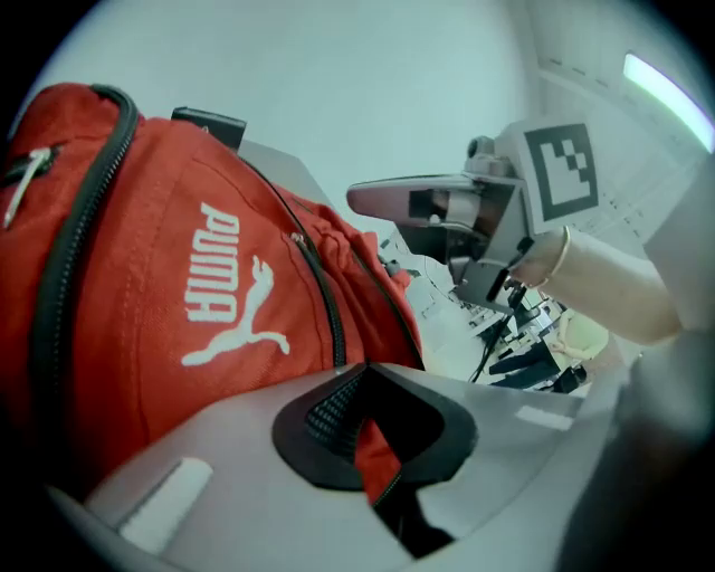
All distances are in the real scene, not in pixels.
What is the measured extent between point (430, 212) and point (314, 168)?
86.0 centimetres

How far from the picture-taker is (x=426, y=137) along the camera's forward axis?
0.806 m

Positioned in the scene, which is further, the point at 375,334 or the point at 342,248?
the point at 342,248

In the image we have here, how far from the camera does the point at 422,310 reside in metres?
1.794

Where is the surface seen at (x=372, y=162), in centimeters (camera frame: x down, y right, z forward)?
(-70.0, 7.5, 83.5)

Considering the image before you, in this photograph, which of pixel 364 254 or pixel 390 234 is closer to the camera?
pixel 364 254

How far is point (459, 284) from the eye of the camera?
14.3 centimetres

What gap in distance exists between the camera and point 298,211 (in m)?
0.233

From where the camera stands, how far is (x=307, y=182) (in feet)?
1.563

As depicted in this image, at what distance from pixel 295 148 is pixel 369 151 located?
0.391 metres

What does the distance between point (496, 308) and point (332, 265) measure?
0.204m

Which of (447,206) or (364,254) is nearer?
(447,206)

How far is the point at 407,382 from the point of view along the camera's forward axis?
0.078m

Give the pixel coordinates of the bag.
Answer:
(168, 279)

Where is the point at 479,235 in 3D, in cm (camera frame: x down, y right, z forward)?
(-3.7, 9.0, 10.7)

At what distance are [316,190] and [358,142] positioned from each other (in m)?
0.514

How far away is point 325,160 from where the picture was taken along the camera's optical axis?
72.1cm

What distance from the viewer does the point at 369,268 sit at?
25.1 cm
